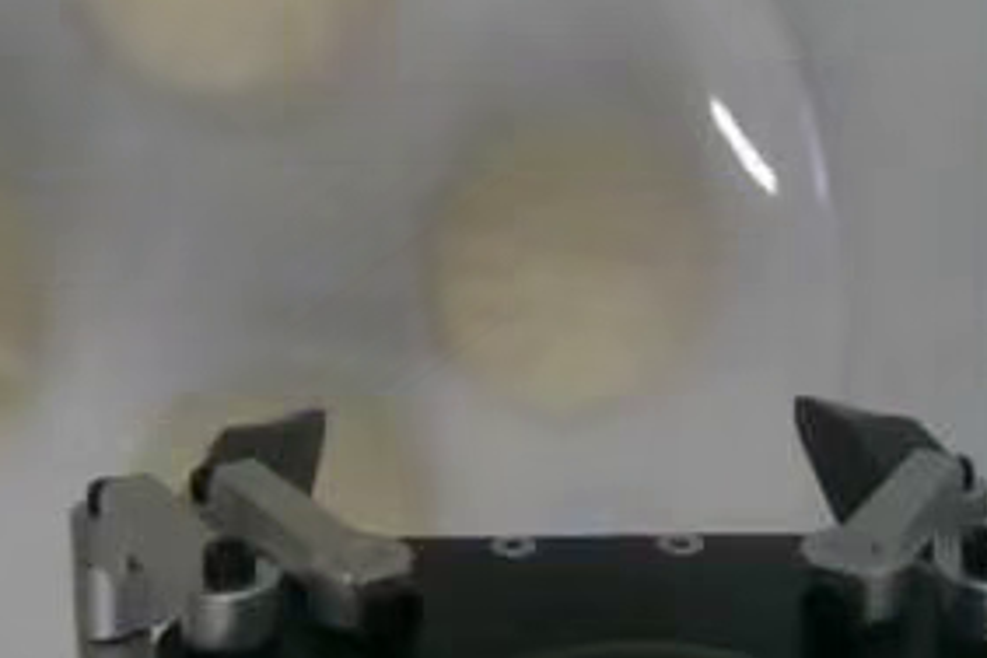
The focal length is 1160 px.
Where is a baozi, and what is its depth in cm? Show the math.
Position in the image: (572, 267)
Opposite edges: (544, 127), (599, 405)
Apparent size = sqrt((599 - 544)**2 + (405 - 127)**2) = 283 px
Real size ~ 8.0 cm
Depth = focal length * real size / apparent size = 1160 * 8.0 / 283 = 32.8 cm
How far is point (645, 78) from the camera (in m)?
0.329
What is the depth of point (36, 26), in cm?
26.6
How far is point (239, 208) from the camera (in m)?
0.290
